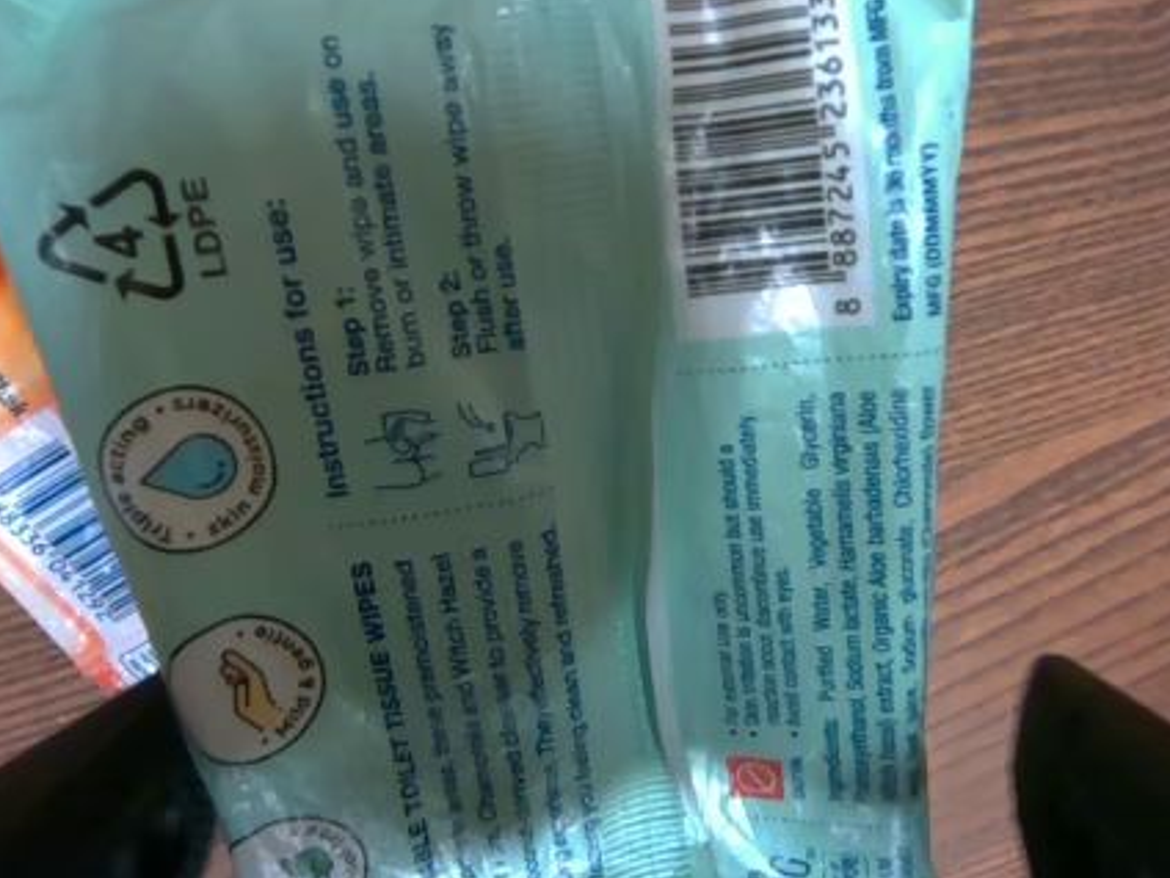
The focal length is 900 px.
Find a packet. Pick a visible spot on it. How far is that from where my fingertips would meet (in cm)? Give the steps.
Where the fingertips would meet: pixel (601, 706), depth ≈ 9.5 cm
Packet: pixel (462, 169), depth ≈ 6.6 cm
Forward = object depth - fingertip depth = 6.6 - 9.5 = -2.9 cm
Right of the fingertips ≈ -1.0 cm
Down from the fingertips ≈ -5.0 cm
Total distance = √(forward² + right² + down²) = √((-2.9)² + (-1.0)² + (-5.0)²) = 5.9 cm
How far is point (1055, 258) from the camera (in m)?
0.195
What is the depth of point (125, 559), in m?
0.070
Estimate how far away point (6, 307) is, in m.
0.111
